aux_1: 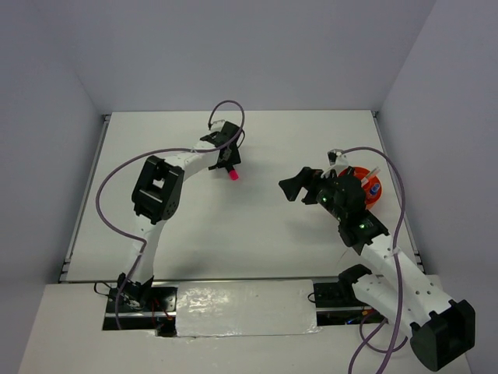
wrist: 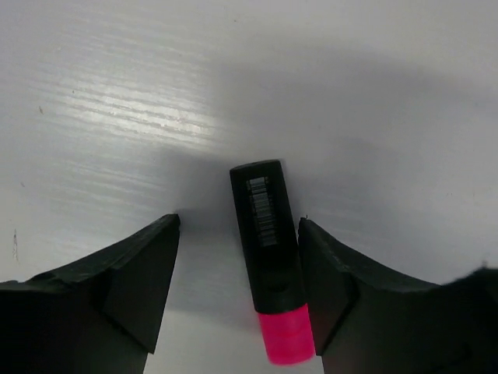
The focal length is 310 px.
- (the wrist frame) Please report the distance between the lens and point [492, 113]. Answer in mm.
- 149 mm.
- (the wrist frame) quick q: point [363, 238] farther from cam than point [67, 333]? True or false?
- True.
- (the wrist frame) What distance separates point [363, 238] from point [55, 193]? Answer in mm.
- 156 mm.
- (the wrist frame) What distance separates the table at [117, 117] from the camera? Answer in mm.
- 139 mm.
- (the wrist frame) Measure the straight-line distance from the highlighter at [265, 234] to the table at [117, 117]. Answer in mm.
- 86 mm.
